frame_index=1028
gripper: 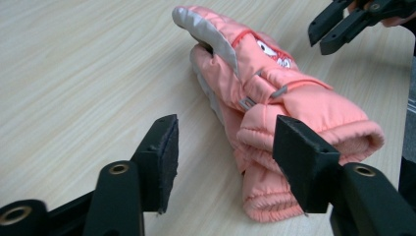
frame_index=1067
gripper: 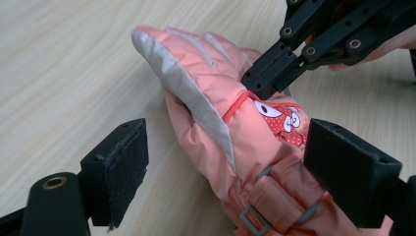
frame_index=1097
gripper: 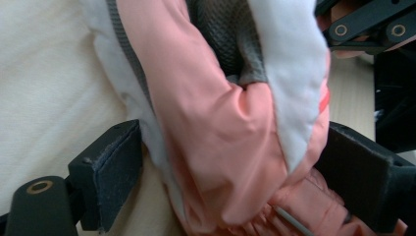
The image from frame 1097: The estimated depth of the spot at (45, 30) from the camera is 10.8 centimetres.
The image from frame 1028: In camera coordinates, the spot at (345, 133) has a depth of 12.4 centimetres.
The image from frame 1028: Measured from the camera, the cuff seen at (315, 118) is 12.9 centimetres away.
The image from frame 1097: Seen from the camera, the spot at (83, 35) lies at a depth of 11.6 centimetres.
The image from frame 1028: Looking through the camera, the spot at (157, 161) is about 7.1 centimetres away.
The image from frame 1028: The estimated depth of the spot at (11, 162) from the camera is 19.5 centimetres.
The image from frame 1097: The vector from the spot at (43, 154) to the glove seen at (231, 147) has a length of 8.2 centimetres.
